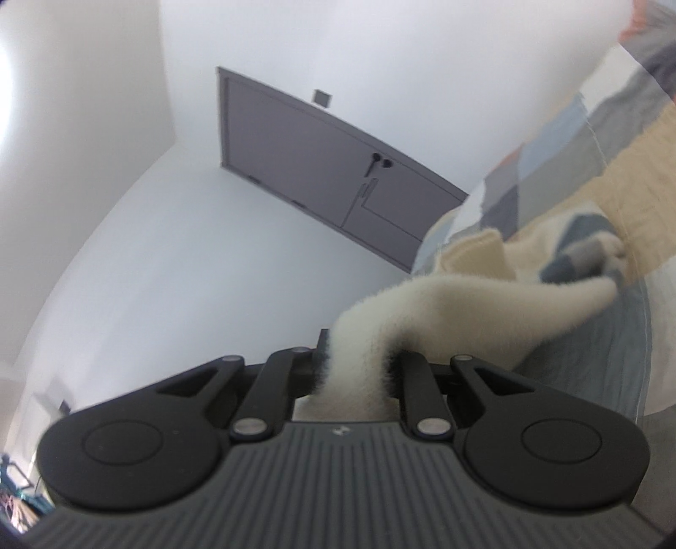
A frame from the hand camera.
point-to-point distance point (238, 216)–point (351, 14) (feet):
5.4
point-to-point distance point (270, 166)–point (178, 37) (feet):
3.9
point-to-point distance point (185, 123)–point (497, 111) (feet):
7.3
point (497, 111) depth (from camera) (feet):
3.8
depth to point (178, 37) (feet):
4.5
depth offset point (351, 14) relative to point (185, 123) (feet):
-3.5
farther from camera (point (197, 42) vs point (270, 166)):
point (270, 166)
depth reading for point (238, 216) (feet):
7.4
